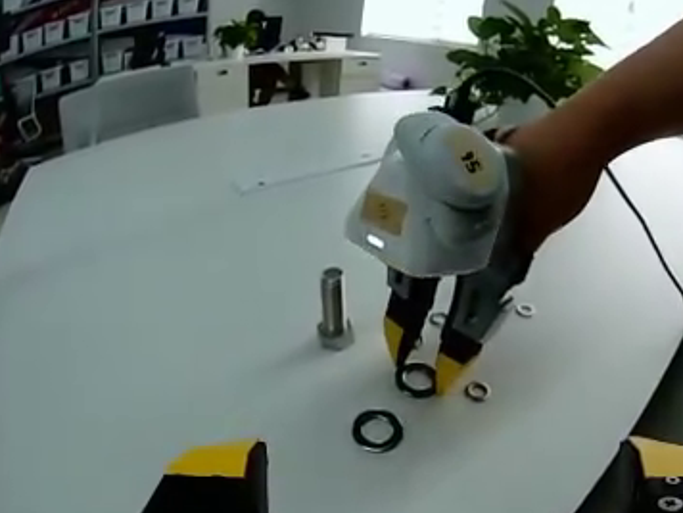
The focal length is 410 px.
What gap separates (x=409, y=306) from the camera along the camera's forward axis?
280 mm

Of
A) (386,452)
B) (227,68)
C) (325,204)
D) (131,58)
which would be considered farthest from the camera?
(131,58)

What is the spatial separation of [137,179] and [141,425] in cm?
55.0

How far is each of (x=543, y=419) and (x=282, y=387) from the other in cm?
19.8

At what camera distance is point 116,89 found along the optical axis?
99.0cm

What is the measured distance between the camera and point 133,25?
3892 mm

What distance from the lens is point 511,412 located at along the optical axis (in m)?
0.264

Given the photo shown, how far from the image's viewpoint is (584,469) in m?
0.213

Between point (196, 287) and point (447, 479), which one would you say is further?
point (196, 287)

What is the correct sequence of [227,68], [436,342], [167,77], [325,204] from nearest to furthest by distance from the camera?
[436,342], [325,204], [167,77], [227,68]

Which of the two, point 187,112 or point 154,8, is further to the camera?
point 154,8

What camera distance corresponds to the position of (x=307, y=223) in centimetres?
51.7

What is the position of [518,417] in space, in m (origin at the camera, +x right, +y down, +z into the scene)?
(0.125, 0.119, 0.259)

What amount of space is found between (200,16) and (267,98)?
204.6cm

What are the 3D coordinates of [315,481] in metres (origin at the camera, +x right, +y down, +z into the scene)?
(-0.022, 0.139, 0.229)

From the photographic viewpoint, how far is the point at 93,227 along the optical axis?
1.732 feet

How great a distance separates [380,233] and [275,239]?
31.7cm

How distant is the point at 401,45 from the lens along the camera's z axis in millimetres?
3639

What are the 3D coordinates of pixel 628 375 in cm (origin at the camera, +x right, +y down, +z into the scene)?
(24.6, 10.6, 27.9)

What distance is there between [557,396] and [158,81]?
1.250m

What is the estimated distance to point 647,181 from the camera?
29.60 inches

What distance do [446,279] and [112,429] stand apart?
0.344m

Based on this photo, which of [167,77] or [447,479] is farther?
[167,77]
